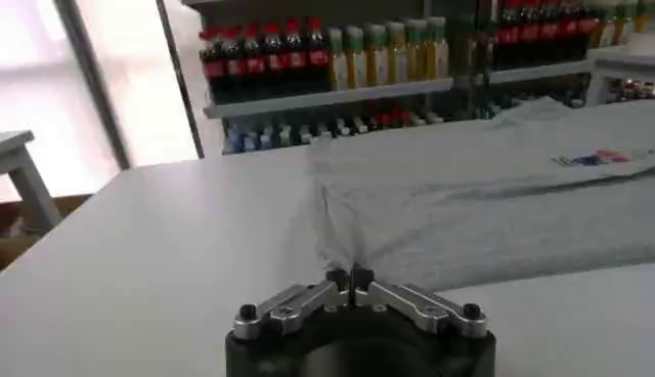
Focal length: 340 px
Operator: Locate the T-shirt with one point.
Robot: (481, 206)
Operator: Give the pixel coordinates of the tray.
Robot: This photo doesn't show any tray.
